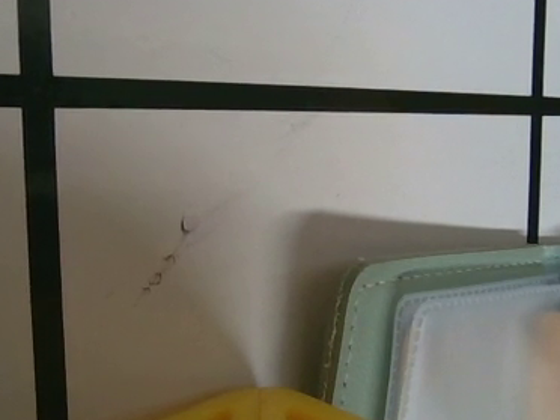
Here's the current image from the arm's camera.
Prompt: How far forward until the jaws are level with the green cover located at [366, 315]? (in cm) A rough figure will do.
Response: Something like 1 cm.

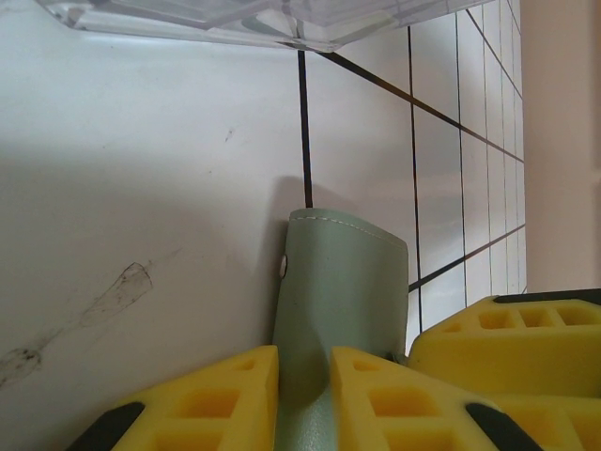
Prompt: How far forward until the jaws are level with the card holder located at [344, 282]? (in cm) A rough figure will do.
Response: Something like 2 cm.

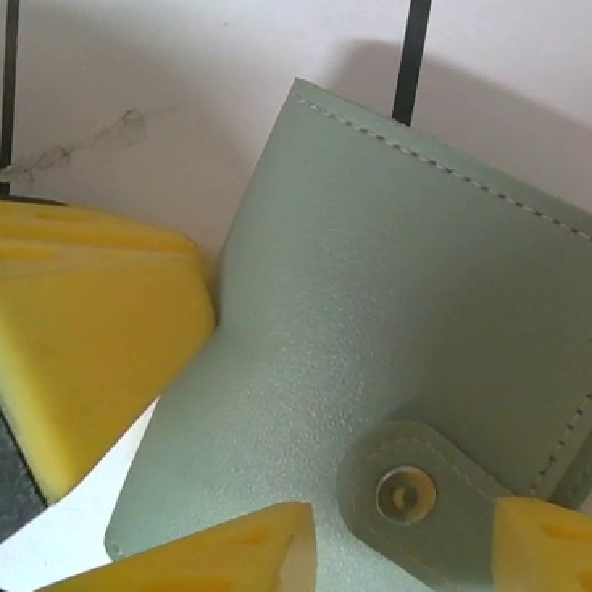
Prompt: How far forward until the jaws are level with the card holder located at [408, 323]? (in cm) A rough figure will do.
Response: Something like 2 cm.

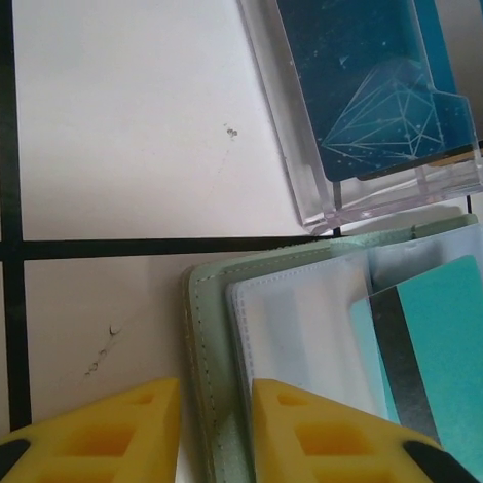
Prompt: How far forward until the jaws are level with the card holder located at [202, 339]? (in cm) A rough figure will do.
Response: Something like 1 cm.

